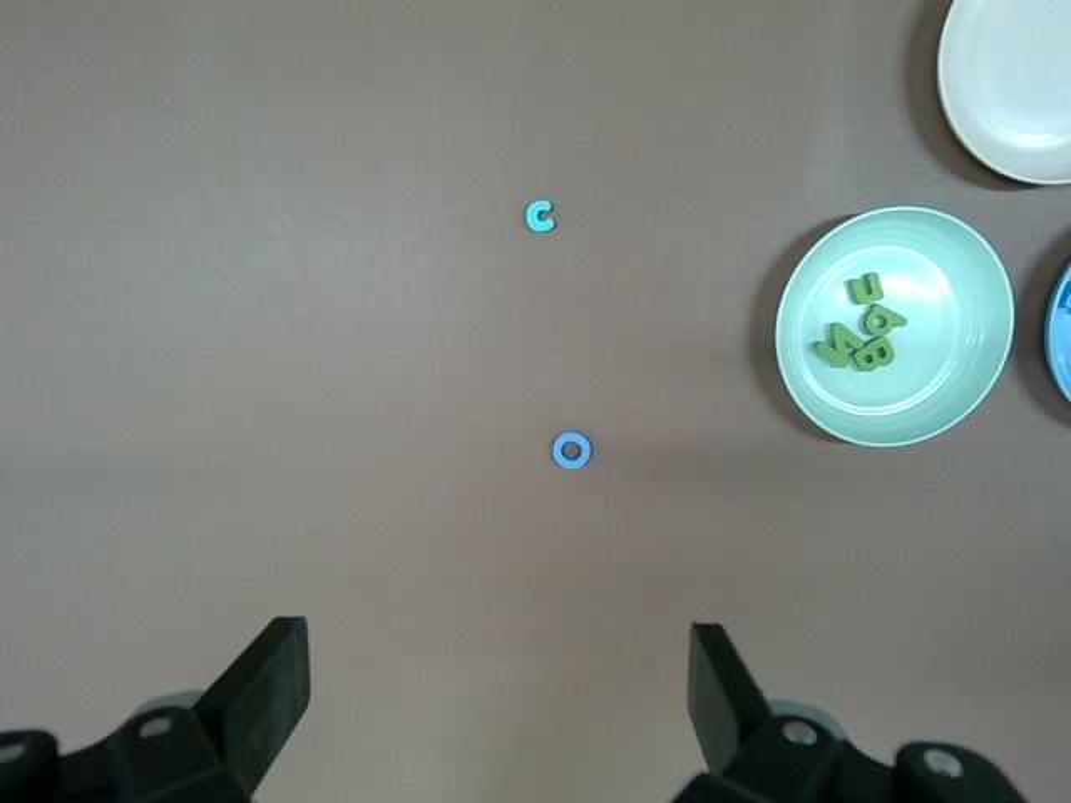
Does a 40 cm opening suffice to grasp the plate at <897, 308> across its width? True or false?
true

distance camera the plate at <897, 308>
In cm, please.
It's roughly 55.1 cm from the lens.

